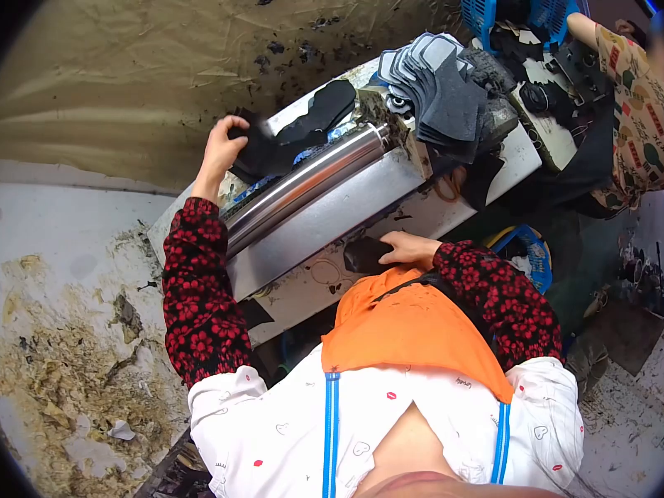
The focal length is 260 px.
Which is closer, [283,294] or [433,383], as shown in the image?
[433,383]

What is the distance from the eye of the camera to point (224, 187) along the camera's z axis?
0.65 meters

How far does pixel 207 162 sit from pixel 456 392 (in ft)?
1.48

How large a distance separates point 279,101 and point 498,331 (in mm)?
994

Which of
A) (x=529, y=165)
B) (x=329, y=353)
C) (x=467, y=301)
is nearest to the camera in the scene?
(x=329, y=353)

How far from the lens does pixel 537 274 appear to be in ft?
3.32

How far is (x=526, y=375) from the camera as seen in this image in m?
0.19

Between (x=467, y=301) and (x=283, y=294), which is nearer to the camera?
(x=467, y=301)

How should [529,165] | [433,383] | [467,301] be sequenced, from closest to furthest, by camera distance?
1. [433,383]
2. [467,301]
3. [529,165]

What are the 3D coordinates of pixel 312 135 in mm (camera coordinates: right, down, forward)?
(-49, -275, 575)

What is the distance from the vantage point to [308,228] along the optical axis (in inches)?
18.82

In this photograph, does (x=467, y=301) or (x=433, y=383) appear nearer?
(x=433, y=383)

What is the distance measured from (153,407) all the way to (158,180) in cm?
80.8

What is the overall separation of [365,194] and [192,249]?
310 millimetres

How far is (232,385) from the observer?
8.82 inches

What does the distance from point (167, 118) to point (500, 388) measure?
36.97 inches

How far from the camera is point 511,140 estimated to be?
0.55 metres

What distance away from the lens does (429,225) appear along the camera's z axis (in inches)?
23.99

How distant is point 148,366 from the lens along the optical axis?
51.4 centimetres

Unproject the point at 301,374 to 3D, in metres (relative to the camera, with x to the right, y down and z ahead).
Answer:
(-0.034, 0.135, 0.251)

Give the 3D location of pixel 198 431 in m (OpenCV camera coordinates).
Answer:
(-0.135, 0.179, 0.177)

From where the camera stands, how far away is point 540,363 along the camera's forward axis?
0.648 feet

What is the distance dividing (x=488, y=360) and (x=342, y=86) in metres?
0.66
